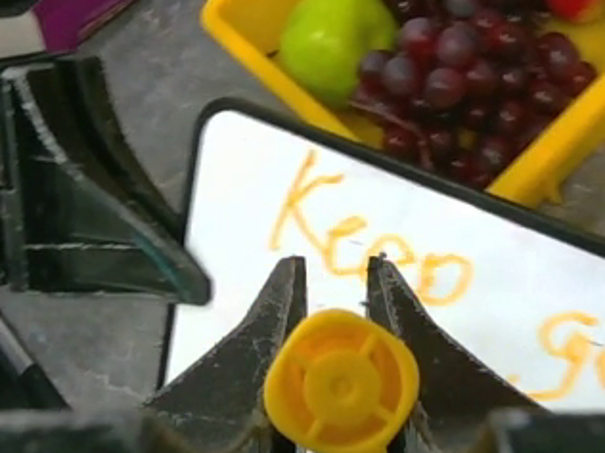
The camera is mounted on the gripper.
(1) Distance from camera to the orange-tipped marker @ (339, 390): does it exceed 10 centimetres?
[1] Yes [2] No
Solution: [2] No
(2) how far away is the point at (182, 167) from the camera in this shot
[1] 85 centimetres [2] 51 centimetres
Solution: [2] 51 centimetres
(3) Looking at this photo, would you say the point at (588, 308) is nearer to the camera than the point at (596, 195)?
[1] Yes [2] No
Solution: [1] Yes
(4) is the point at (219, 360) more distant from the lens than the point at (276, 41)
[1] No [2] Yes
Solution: [1] No
